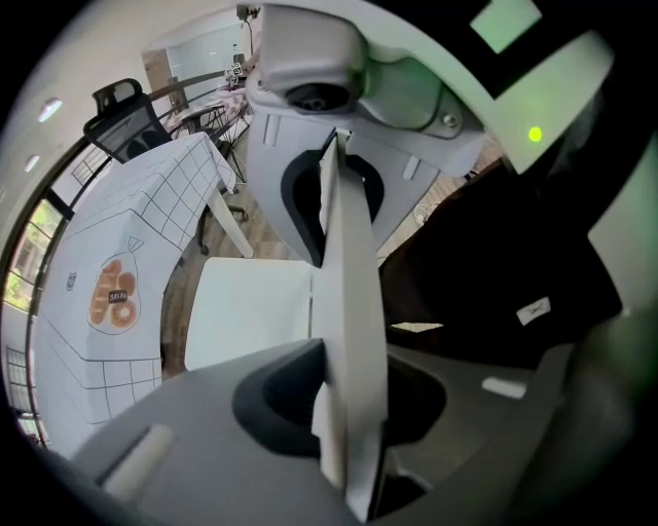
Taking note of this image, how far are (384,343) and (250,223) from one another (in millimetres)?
1255

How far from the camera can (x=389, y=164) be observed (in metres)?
0.06

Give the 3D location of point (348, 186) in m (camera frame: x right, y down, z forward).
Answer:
(0.011, -0.056, 0.106)

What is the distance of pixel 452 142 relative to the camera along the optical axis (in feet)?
0.15

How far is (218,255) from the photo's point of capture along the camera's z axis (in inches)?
36.59

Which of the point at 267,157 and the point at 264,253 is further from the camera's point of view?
the point at 264,253

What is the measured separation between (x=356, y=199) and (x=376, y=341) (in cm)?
8.8

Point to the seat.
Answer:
[248,309]

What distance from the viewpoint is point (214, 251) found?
94.0cm

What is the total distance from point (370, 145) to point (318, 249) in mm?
75

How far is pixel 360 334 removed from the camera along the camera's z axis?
67 millimetres

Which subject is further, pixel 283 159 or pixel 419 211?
pixel 419 211

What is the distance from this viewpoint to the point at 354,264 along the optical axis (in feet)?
0.28

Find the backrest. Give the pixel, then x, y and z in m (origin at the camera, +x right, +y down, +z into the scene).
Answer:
(350, 309), at (0.008, 0.023, 0.073)

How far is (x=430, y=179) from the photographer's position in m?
0.06

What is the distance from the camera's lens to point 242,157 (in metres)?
1.49

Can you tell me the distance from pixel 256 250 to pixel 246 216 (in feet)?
1.07

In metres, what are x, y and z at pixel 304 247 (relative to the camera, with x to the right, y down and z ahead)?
(-0.020, -0.012, 0.112)

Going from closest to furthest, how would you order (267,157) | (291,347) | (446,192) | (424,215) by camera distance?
1. (267,157)
2. (291,347)
3. (424,215)
4. (446,192)
